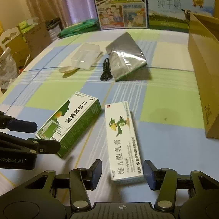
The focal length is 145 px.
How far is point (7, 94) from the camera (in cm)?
37.3
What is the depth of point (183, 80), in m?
0.29
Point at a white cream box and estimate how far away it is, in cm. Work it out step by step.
Location: (123, 141)
Endpoints: (107, 144), (136, 139)
Size in the image = √((136 − 107)² + (144 − 139)²) = 29 px
Physical size ≈ 3.5 cm
Depth = focal length × physical size / size in the image = 145 × 3.5 / 29 = 17.5 cm
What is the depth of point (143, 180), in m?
0.18
